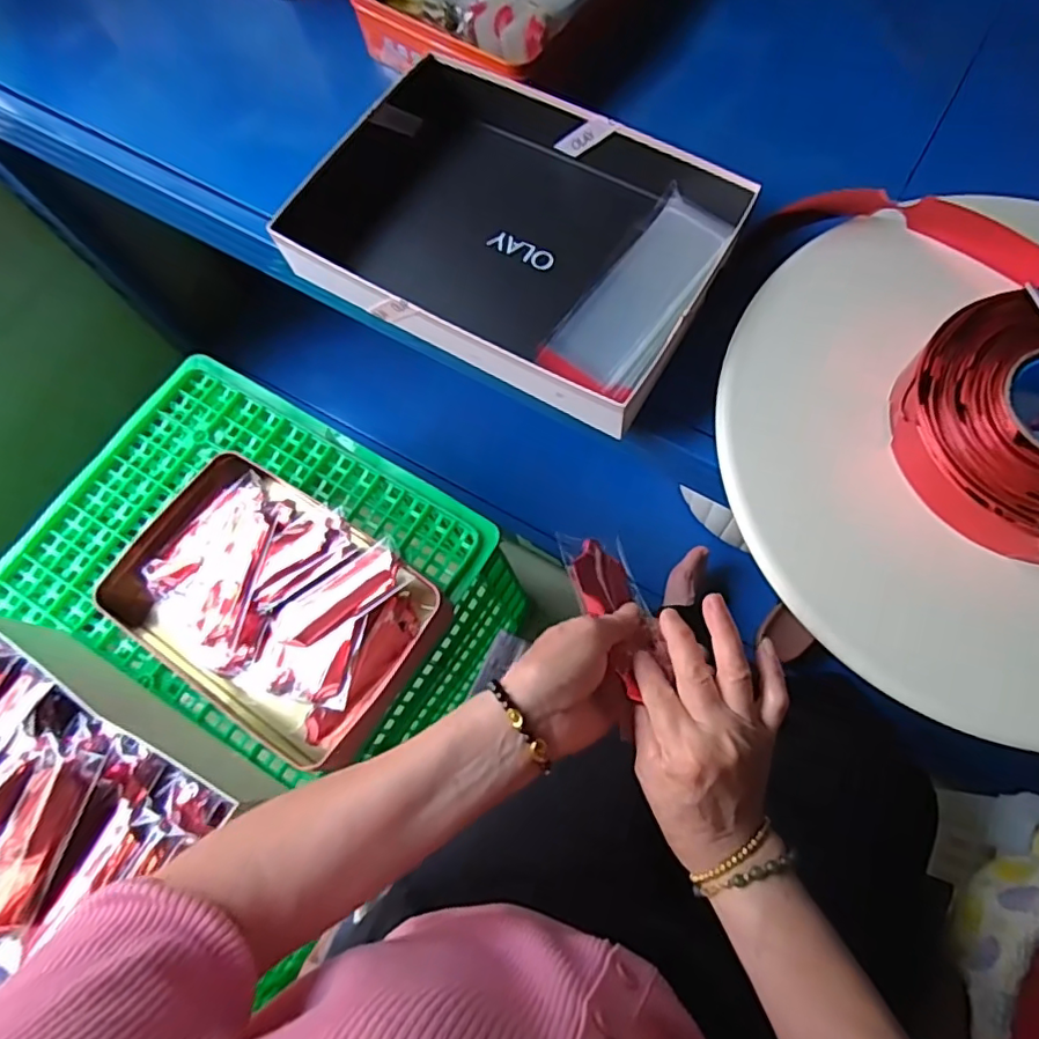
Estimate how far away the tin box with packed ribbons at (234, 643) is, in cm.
65.6
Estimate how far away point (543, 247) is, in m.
0.483
